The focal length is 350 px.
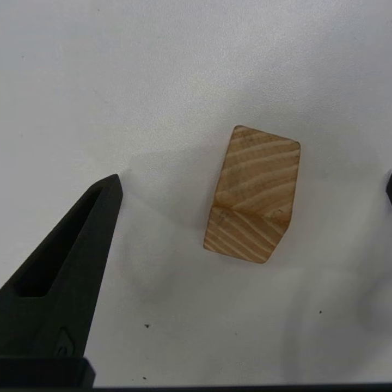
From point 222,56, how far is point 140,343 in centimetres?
11.6

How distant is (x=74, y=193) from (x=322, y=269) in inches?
3.87

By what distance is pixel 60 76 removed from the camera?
0.129m

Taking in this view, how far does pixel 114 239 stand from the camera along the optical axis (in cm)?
13.9

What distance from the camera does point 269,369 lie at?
5.53 inches

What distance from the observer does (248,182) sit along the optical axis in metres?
0.110

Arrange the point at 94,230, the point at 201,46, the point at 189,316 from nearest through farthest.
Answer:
the point at 94,230 → the point at 201,46 → the point at 189,316

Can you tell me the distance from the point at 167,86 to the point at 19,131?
57 millimetres

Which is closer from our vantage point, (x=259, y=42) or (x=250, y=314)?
(x=259, y=42)

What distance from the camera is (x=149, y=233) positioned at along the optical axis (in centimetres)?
13.6

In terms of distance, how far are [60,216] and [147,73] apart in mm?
63

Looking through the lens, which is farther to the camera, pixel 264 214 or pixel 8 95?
pixel 8 95

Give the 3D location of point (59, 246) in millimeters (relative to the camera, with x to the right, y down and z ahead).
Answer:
(-34, 13, 92)

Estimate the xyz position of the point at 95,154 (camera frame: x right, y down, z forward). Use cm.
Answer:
(-3.6, -1.5, 13.3)

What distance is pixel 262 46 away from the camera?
0.384 ft

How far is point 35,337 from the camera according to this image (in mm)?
68

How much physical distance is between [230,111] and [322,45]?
3.8 cm

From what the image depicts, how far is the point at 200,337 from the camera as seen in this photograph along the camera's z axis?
142mm

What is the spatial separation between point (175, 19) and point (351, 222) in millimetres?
94

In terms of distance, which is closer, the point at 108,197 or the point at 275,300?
the point at 108,197

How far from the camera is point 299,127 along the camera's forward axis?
120 millimetres

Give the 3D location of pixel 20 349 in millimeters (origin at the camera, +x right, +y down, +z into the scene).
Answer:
(-31, 28, 66)

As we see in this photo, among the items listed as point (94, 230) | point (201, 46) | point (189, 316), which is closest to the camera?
point (94, 230)
